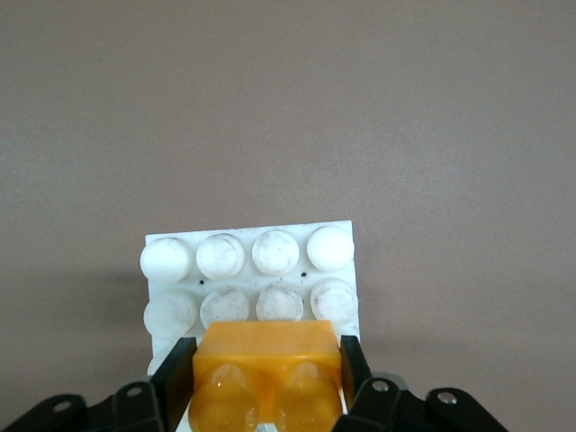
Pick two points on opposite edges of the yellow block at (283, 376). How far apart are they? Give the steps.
Physical size ≈ 5.9 cm
Opposite edges: (193, 376), (341, 376)
Apparent size = 341 - 193 = 148 px
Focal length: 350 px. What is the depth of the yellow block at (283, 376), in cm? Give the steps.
Depth = focal length * physical size / apparent size = 350 * 5.9 / 148 = 14.0 cm
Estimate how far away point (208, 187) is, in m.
0.221
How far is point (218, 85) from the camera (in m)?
0.222
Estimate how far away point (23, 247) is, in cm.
21.7
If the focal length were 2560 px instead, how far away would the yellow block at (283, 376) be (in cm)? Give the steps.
Depth = focal length * physical size / apparent size = 2560 * 5.9 / 148 = 102.1 cm
